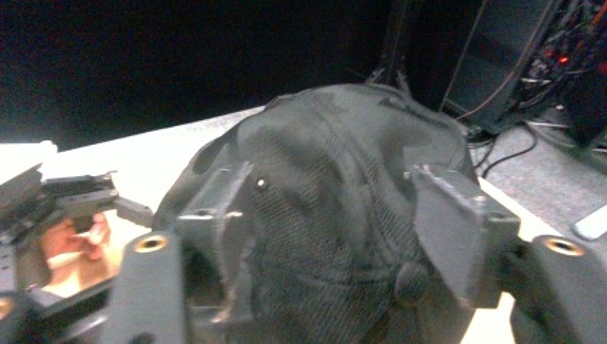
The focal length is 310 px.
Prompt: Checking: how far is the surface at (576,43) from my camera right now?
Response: 150.0 centimetres

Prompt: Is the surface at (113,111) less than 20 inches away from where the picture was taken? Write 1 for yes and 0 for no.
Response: 0

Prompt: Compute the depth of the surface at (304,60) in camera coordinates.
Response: 130.4 centimetres

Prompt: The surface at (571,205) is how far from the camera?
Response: 129.2 centimetres

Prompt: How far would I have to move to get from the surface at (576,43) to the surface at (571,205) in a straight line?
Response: 81.5 centimetres

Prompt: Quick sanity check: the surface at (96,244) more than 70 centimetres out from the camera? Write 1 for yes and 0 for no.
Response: 0

